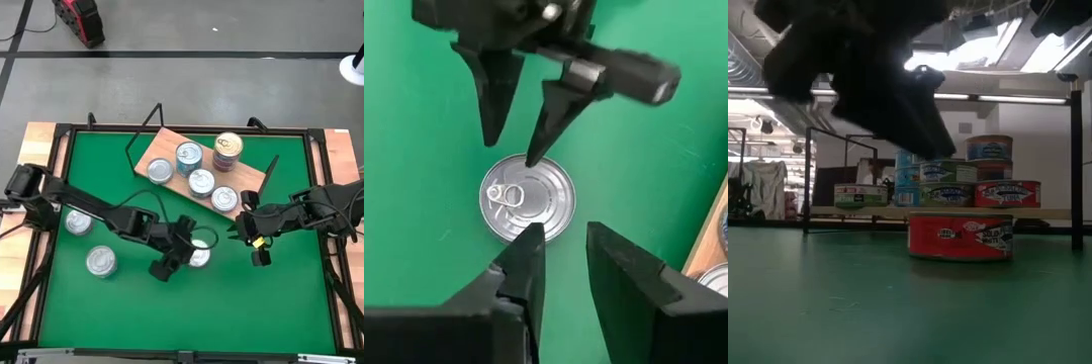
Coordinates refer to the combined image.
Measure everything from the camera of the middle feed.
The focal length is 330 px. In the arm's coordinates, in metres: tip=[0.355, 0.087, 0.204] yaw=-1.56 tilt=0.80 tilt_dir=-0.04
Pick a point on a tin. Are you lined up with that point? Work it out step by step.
Tin: at (528, 197)
Spot straight below the gripper: (530, 300)
Error right in the image ≈ -0.004 m
Error up in the image ≈ 0.079 m
Image right, in the arm's axes = (cos(yaw), sin(yaw)) = (cos(-1.56), sin(-1.56)) = (0.011, -1.000)
Image up, in the arm's axes = (-sin(yaw), cos(yaw)) = (1.000, 0.011)
Move = error right · image right + error up · image up = -0.004 · (0.011, -1.000) + 0.079 · (1.000, 0.011) = (0.079, 0.005) m
New position = tip + move = (0.355, 0.087) + (0.079, 0.005) = (0.434, 0.092) m
Distance to move = √(0.079² + 0.005²) = 0.079 m
Lined up (within 0.02 m)? 0.079 ≥ 0.02, so no
